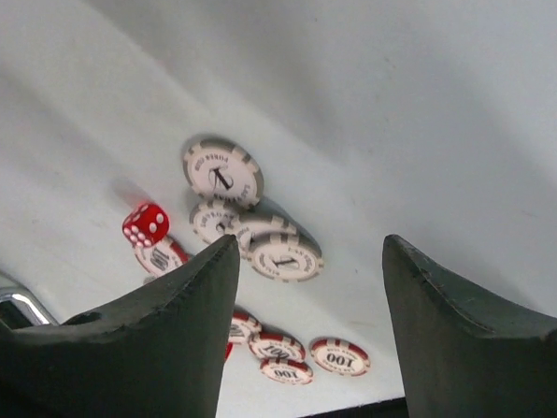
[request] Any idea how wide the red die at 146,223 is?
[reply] Approximately 23 mm.
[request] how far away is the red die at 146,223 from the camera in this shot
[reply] Approximately 212 mm.
